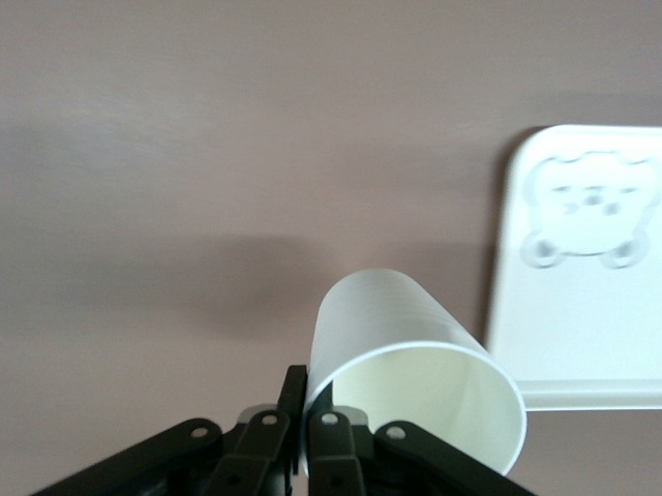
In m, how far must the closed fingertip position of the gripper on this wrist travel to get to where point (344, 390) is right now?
0.036

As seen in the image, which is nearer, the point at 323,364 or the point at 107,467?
the point at 107,467

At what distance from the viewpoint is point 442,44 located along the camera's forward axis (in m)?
0.262

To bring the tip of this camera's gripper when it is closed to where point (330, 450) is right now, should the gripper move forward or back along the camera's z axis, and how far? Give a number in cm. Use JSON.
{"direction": "back", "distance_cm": 6.0}

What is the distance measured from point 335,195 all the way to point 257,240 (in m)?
0.064

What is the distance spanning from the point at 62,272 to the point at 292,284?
6.49 inches

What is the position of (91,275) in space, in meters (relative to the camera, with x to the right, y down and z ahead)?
(-0.175, 0.017, 0.287)

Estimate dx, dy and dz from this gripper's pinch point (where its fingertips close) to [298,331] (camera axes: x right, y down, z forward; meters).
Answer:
(-0.017, -0.002, 0.142)

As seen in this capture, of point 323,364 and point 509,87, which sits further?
point 509,87

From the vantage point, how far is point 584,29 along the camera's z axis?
26.5 centimetres

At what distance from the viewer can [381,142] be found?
275 mm

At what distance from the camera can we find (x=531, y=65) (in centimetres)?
26.8

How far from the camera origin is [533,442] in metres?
0.342

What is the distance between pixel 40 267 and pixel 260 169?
0.566 feet

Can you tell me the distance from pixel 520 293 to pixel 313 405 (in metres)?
0.226

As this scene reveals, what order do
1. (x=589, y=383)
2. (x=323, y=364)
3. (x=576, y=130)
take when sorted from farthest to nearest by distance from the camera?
(x=589, y=383) → (x=576, y=130) → (x=323, y=364)

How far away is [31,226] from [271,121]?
183 millimetres

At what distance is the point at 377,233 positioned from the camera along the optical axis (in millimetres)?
290

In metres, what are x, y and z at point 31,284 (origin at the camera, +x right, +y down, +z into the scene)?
(-0.218, 0.023, 0.287)

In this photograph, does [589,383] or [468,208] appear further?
[589,383]

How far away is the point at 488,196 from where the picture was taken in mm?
288

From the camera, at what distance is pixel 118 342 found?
0.300 meters

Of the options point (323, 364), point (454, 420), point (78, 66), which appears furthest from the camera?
point (78, 66)

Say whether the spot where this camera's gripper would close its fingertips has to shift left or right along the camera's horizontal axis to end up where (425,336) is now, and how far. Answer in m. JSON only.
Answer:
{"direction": "right", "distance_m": 0.038}

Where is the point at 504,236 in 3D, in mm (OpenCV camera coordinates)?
(124, -12, 292)

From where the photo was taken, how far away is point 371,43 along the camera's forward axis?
0.260 metres

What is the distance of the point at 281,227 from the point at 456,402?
16.9 cm
